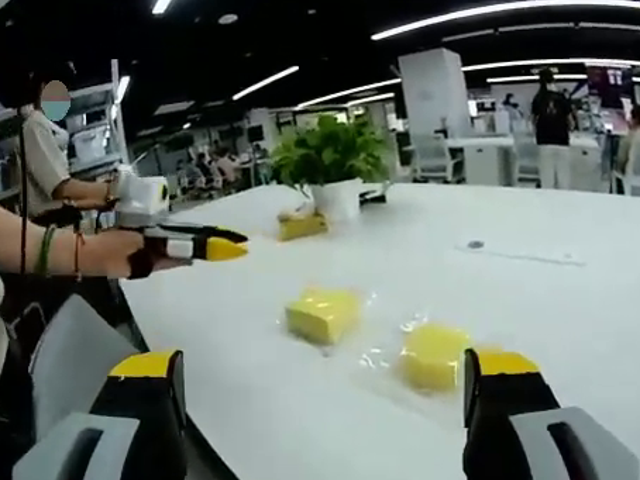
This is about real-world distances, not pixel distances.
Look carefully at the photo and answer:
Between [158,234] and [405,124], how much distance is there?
5.508 metres

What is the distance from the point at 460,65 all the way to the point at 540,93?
326.5cm

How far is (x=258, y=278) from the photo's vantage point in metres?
0.633

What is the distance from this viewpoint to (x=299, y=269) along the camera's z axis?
2.112 ft

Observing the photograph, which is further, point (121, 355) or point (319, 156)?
point (319, 156)

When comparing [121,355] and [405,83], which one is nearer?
[121,355]

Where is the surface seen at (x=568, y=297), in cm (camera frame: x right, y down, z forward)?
(37.9, 9.6, 33.1)

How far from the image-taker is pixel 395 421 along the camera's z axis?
0.818 ft

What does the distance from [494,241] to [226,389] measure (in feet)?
1.927

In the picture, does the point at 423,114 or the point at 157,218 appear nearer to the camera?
the point at 157,218

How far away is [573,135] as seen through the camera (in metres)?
1.966

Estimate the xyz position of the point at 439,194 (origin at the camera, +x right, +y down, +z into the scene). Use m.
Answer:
(0.440, -0.163, 1.029)

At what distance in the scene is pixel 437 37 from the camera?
4.141m

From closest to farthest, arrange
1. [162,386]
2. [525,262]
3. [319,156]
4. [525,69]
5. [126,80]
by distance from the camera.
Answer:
[162,386] < [525,262] < [319,156] < [126,80] < [525,69]

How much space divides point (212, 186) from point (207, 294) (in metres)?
5.246

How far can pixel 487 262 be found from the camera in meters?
0.501

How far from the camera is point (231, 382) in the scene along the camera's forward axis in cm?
34.0

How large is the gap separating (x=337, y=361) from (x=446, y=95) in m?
5.364

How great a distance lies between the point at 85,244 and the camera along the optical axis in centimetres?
29.8

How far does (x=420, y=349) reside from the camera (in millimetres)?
292

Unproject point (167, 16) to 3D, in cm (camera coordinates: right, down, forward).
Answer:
(-173.7, -247.4, 229.3)

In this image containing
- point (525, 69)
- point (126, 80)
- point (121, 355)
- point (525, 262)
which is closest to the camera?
point (121, 355)

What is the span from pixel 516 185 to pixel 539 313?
3.013 metres
